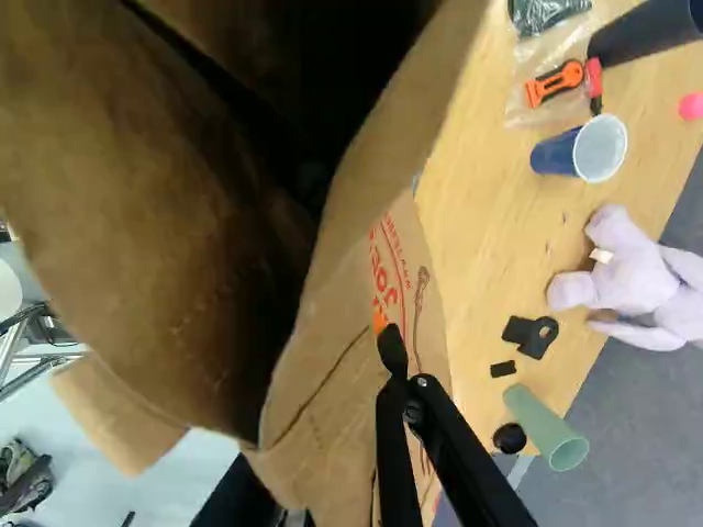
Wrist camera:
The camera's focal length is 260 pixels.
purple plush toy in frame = yes
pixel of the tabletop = x=483, y=210
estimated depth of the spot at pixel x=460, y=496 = 9.2 cm
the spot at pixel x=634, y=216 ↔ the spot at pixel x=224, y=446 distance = 197.6 cm
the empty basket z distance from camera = not in frame
